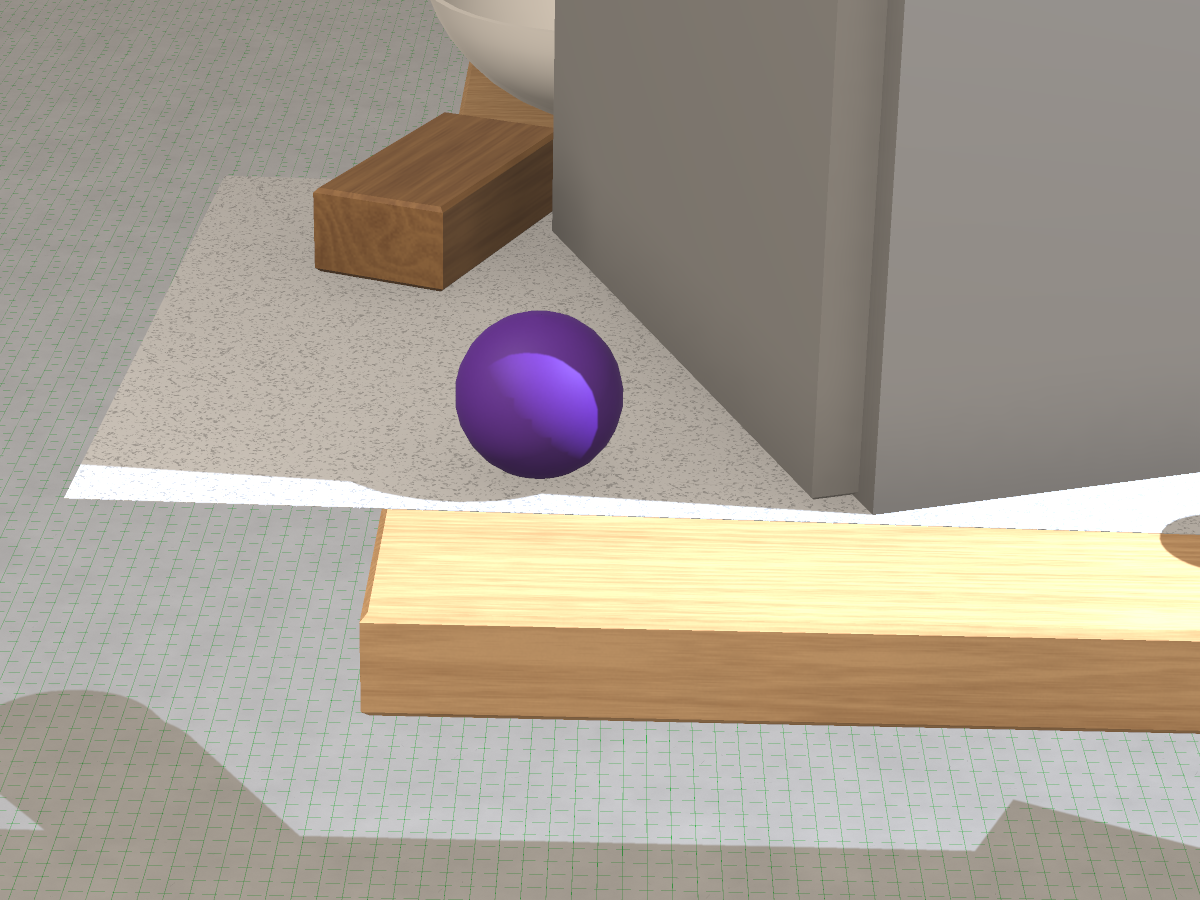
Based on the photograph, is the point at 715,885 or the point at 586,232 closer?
the point at 586,232

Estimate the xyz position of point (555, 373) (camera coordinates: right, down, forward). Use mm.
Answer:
(-12, -21, 777)

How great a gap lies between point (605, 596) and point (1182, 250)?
7.47 inches

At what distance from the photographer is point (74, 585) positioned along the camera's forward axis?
2575 millimetres

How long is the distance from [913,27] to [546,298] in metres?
0.234

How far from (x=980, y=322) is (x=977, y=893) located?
1.418 metres

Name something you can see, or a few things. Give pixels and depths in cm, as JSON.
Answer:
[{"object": "ball", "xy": [539, 394], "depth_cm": 77.6}]

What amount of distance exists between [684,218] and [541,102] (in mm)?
256

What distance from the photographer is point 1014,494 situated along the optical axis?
0.799 meters

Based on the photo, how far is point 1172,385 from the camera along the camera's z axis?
802 millimetres

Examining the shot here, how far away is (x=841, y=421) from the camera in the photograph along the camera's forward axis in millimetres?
782

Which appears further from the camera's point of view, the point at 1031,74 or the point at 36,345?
the point at 36,345

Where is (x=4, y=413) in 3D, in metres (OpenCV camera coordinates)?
(-0.611, -0.037, 2.933)

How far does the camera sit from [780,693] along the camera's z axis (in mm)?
733

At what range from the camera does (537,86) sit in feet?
3.573

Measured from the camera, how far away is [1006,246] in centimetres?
76.7

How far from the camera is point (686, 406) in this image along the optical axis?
0.855m

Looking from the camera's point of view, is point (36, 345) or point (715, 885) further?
point (36, 345)
